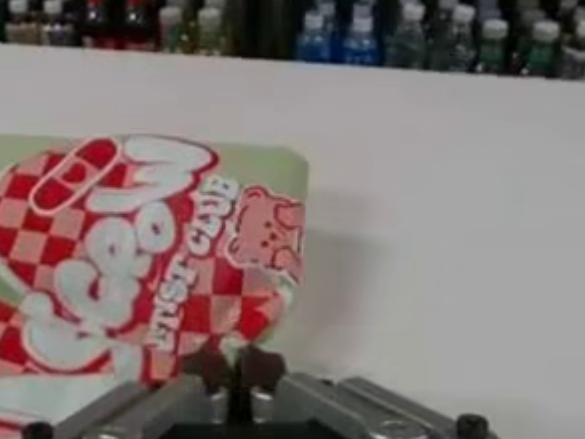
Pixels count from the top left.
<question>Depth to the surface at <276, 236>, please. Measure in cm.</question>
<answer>Approximately 24.0 cm.</answer>
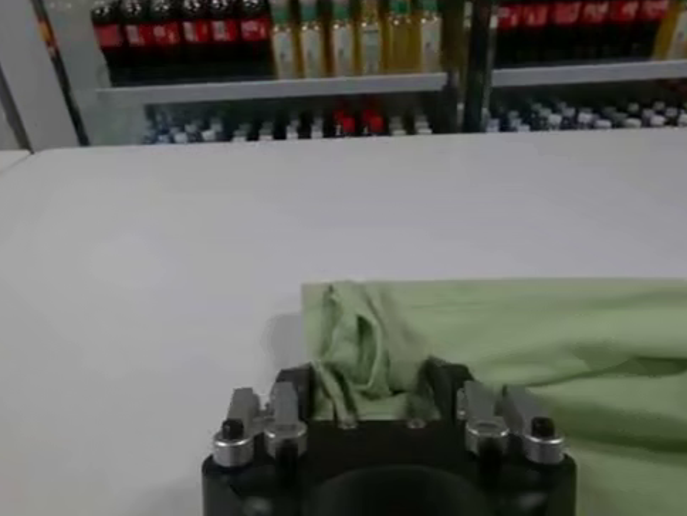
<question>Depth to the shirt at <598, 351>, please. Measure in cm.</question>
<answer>Approximately 24.6 cm.</answer>
